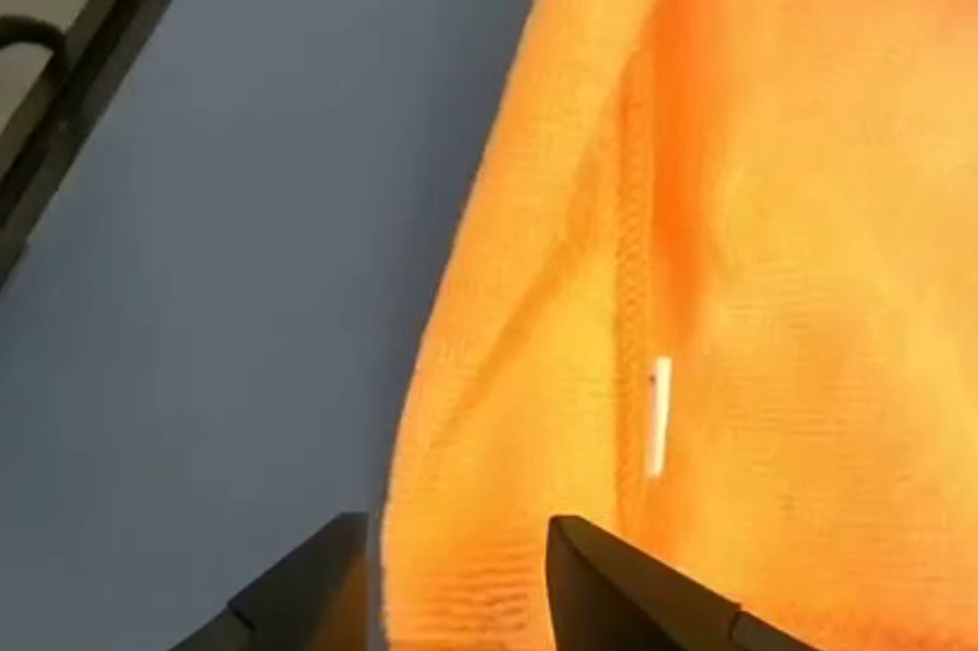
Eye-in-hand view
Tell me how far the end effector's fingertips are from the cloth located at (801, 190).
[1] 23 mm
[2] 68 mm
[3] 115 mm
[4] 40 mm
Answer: 3
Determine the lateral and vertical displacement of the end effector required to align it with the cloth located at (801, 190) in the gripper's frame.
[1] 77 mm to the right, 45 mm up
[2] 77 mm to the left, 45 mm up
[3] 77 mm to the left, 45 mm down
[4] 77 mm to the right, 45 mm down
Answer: 1
